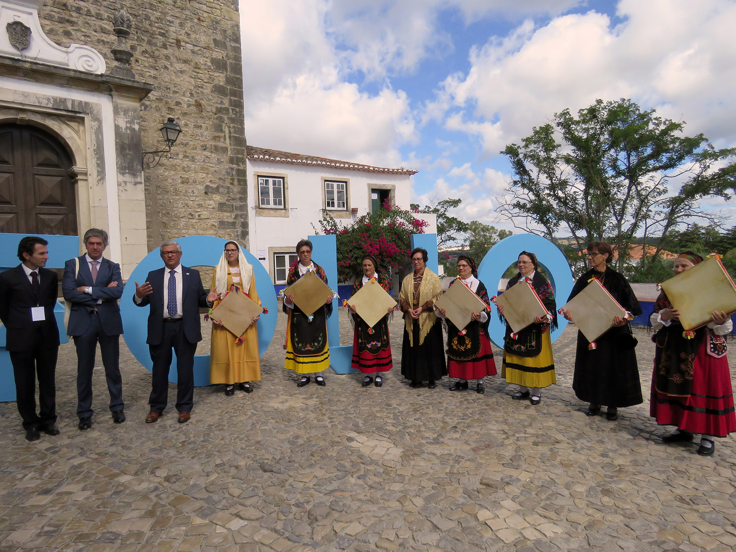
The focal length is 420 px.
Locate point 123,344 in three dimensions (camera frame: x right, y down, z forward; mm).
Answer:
(-4511, 1266, 7844)

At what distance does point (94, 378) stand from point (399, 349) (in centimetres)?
460

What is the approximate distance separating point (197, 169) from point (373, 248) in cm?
613

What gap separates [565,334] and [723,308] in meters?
6.13

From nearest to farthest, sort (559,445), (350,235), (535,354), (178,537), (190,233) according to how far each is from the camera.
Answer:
(178,537)
(559,445)
(535,354)
(190,233)
(350,235)

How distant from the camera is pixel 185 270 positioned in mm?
4340

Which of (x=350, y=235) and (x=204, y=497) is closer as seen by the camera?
(x=204, y=497)

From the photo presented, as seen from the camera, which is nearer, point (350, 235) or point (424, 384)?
point (424, 384)

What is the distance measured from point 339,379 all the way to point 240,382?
4.44 ft

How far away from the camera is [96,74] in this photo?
7484mm

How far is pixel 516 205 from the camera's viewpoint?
1806cm

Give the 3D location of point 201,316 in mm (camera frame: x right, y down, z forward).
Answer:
(-4155, 1011, 10586)

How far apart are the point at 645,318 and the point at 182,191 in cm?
1136

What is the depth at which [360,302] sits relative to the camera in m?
5.18

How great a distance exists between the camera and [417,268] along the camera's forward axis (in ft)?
17.0

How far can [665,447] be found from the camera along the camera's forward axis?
11.4 feet

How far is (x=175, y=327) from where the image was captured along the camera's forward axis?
4211mm

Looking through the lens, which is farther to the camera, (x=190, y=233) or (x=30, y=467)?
(x=190, y=233)

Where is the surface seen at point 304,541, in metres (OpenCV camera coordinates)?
(-0.36, 1.47, 2.36)

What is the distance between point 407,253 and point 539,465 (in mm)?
11958

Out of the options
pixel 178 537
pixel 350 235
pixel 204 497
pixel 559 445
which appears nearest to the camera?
pixel 178 537

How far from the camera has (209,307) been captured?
15.1 ft

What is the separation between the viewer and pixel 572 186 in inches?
668
